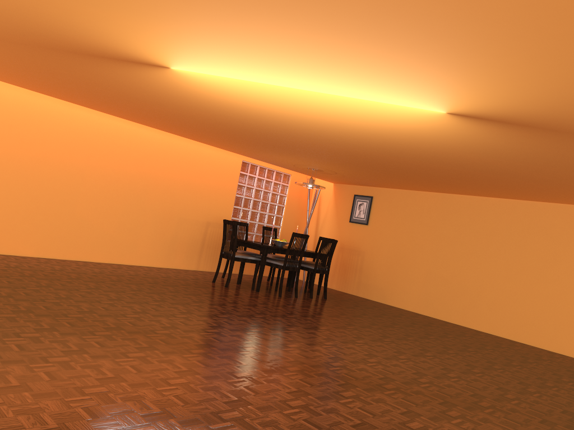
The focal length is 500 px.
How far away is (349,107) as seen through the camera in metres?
3.35

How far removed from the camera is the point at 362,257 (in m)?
7.72

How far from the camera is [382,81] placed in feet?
8.81

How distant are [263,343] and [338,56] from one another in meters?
2.06

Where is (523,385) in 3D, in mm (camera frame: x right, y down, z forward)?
(1778, 1284, 3740)

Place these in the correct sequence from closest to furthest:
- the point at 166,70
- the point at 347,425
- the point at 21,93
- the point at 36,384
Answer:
the point at 36,384 → the point at 347,425 → the point at 166,70 → the point at 21,93

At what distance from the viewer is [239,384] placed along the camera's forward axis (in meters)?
2.57

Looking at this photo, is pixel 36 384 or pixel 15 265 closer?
pixel 36 384

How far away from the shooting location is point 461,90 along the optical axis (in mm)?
2593

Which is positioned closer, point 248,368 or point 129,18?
point 129,18

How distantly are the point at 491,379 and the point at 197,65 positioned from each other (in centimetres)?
307

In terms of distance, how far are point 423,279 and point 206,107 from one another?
4.20 m

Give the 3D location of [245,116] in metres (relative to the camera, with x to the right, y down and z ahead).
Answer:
(-0.35, -0.85, 4.27)

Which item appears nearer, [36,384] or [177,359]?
[36,384]

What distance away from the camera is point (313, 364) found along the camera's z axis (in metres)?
3.22

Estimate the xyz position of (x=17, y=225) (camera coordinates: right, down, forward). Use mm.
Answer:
(-2915, 118, 5381)

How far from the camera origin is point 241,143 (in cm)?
584

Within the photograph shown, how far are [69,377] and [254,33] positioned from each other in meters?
1.79

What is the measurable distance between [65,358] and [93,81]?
2.40 meters

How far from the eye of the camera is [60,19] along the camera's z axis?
2653 mm

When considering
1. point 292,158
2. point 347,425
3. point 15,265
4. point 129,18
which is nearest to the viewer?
point 347,425

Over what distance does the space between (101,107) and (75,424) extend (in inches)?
157

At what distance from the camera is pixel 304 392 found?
2630mm
